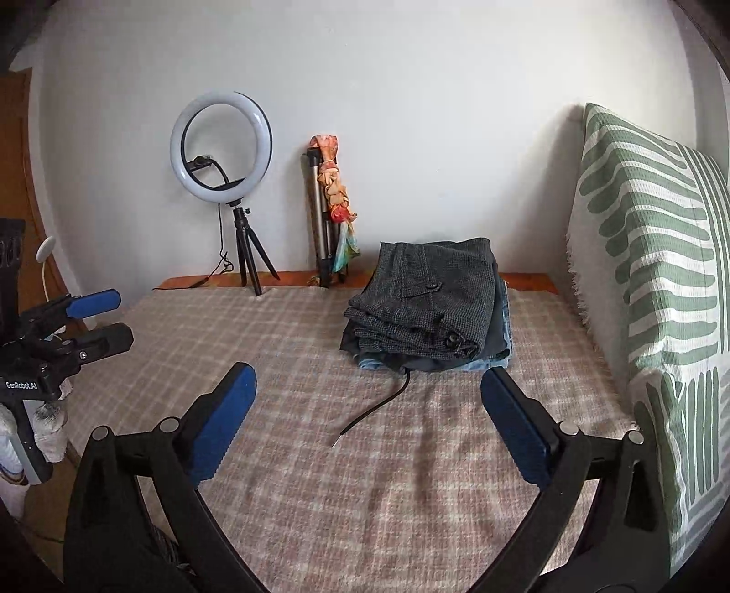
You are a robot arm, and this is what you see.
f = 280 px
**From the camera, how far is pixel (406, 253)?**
489 millimetres

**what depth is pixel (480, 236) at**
575 millimetres

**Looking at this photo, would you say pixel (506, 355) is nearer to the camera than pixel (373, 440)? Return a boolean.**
false

